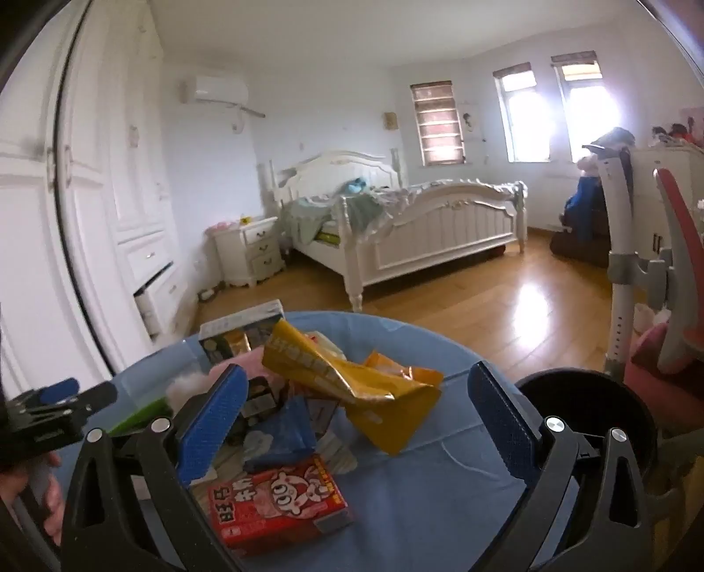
**Question:** how far away is the printed box at (x=242, y=330) from the camera in this shot
(Unit: millimeters) Digits only.
**Answer:** 316

**Question:** Pixel (x=202, y=285) — depth? (Unit: millimeters) Digits only.
**Answer:** 2441

**Question:** Taking depth into account, what's the distance between the printed box at (x=242, y=330) and the blue cloth at (x=440, y=497)? (Unit: millimeters) Digits only.
**Answer:** 280

**Question:** Need to know if the blue cloth at (x=440, y=497) is further from the camera than pixel (x=380, y=165).
**Answer:** no

**Question:** How far apart, point to point, are pixel (x=380, y=165) and pixel (x=258, y=320)? (Unit: millimeters) Digits only.
**Answer:** 3822

